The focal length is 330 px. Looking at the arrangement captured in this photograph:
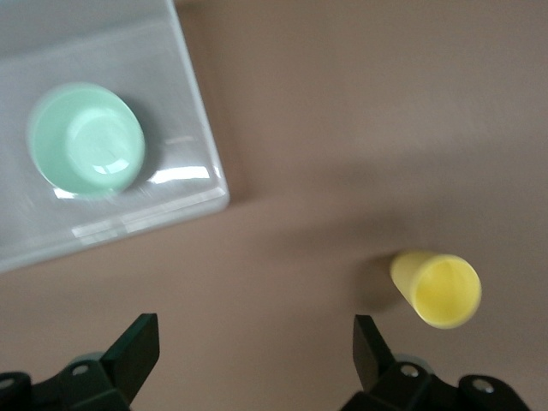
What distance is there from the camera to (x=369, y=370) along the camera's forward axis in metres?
0.123

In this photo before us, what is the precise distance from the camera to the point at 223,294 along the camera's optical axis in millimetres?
423

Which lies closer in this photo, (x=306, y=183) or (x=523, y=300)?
(x=306, y=183)

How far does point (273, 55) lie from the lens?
398mm

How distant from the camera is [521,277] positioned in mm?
442

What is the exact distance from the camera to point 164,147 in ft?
1.322

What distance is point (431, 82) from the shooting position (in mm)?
411

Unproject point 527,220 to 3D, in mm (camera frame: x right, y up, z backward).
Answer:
(331, -15, -435)

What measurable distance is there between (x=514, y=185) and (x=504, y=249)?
0.280 ft

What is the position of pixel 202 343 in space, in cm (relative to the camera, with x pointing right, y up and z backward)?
(-9.6, -17.4, -42.7)

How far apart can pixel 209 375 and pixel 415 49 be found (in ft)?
1.609

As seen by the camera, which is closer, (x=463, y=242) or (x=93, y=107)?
(x=93, y=107)

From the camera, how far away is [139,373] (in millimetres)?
131

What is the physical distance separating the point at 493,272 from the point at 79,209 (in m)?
0.540

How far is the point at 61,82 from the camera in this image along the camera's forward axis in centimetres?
39.0

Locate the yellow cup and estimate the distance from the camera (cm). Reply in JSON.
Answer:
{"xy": [437, 287], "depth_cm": 40.8}

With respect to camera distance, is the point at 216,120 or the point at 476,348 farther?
the point at 476,348

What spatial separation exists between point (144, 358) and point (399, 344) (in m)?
0.396
